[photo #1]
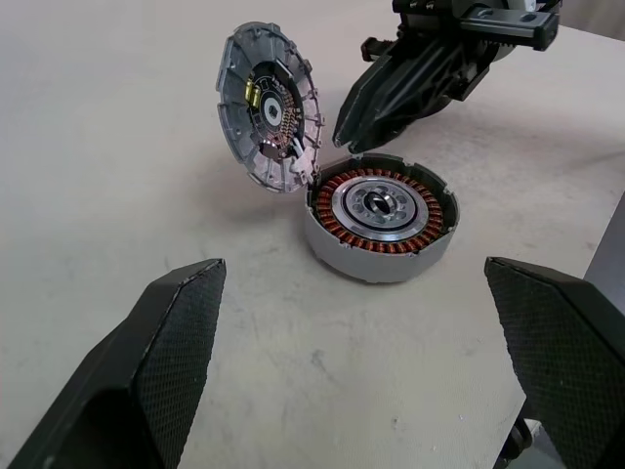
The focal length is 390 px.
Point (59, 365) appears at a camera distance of 16 centimetres.
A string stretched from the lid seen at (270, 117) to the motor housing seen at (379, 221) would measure 7 centimetres.
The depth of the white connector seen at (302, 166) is 20 centimetres.
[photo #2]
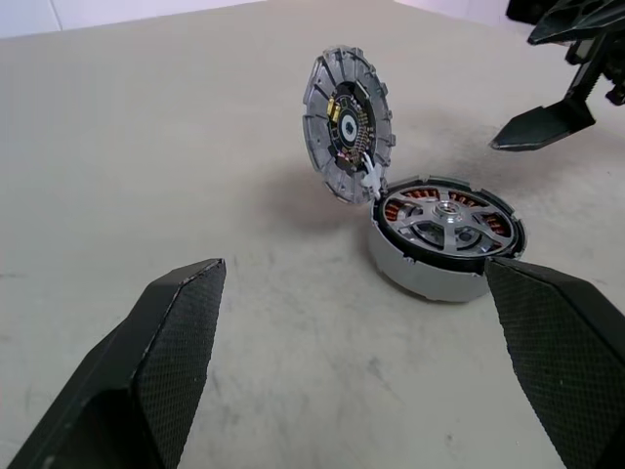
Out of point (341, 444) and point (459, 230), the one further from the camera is point (459, 230).
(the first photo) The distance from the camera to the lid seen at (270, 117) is 19 centimetres.
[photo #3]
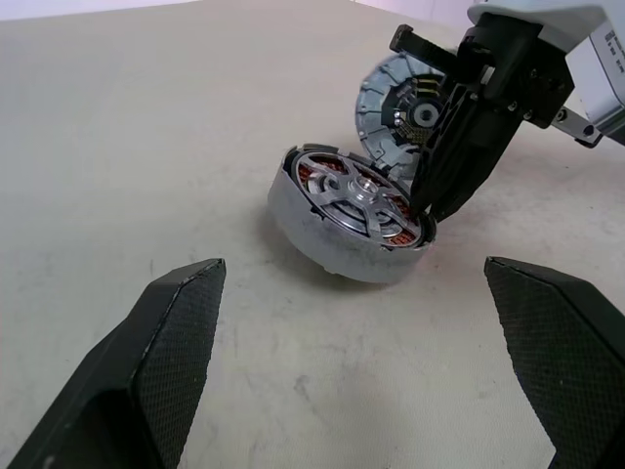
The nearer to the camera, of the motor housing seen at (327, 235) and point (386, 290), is the motor housing seen at (327, 235).
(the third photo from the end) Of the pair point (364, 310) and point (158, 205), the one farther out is point (158, 205).
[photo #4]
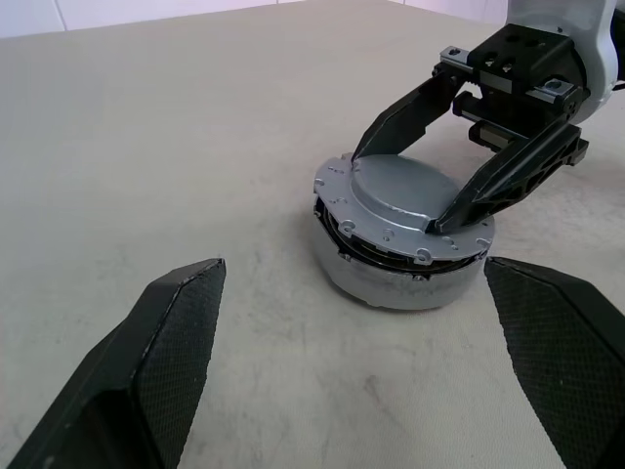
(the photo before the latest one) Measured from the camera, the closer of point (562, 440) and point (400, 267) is point (562, 440).
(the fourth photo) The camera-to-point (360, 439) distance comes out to 14 centimetres.
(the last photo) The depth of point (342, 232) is 17 centimetres.
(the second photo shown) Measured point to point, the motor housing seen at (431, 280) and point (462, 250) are 2 centimetres apart.
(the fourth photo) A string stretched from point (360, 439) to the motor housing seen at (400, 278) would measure 7 centimetres.
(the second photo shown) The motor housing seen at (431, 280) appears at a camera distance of 18 centimetres.
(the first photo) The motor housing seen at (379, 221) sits 19 centimetres from the camera.
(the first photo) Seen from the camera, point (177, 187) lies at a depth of 23 centimetres.
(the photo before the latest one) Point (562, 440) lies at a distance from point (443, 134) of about 16 centimetres.
